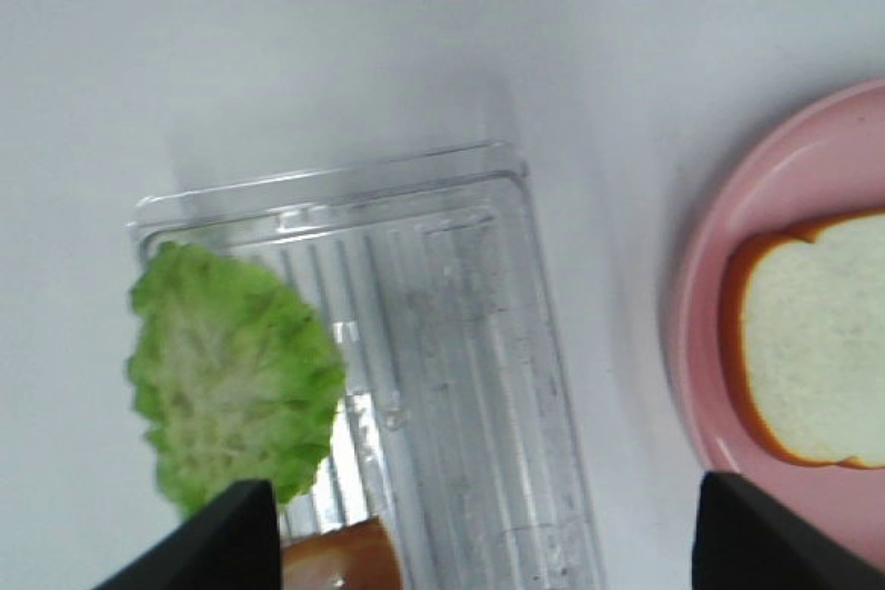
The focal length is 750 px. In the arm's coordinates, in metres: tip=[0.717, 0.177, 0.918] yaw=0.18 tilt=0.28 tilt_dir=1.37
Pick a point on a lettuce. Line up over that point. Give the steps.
Lettuce: pixel (234, 365)
Going straight down, the gripper lands at: (426, 362)
Gap right in the picture ≈ -0.072 m
Gap up in the picture ≈ 0.001 m
Picture right, in the arm's axes = (cos(yaw), sin(yaw)) = (cos(0.18), sin(0.18)) = (0.984, 0.179)
Picture up, in the arm's axes = (-sin(yaw), cos(yaw)) = (-0.179, 0.984)
Move = gap right × picture right + gap up × picture up = -0.072 × (0.984, 0.179) + 0.001 × (-0.179, 0.984) = (-0.071, -0.012) m
New position = tip + move = (0.717, 0.177) + (-0.071, -0.012) = (0.646, 0.165) m
Distance to move = √((-0.071)² + (-0.012)²) = 0.072 m
Lined up already (within 0.02 m)? 0.072 ≥ 0.02, so no
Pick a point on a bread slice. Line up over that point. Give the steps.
Bread slice: pixel (846, 312)
Going straight down, the gripper lands at: (426, 362)
Gap right in the picture ≈ 0.163 m
Gap up in the picture ≈ 0.023 m
Picture right, in the arm's axes = (cos(yaw), sin(yaw)) = (cos(0.18), sin(0.18)) = (0.984, 0.179)
Picture up, in the arm's axes = (-sin(yaw), cos(yaw)) = (-0.179, 0.984)
Move = gap right × picture right + gap up × picture up = 0.163 × (0.984, 0.179) + 0.023 × (-0.179, 0.984) = (0.156, 0.052) m
New position = tip + move = (0.717, 0.177) + (0.156, 0.052) = (0.873, 0.229) m
Distance to move = √(0.156² + 0.052²) = 0.164 m
Lined up already (within 0.02 m)? 0.164 ≥ 0.02, so no
